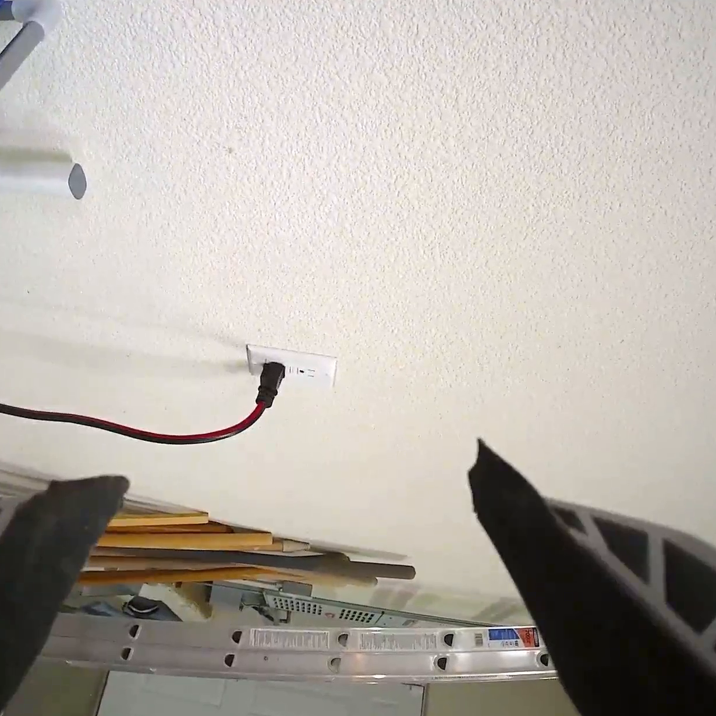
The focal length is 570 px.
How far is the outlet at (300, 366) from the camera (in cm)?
74.3
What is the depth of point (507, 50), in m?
0.354
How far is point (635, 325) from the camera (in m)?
0.543
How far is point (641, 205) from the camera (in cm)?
43.0
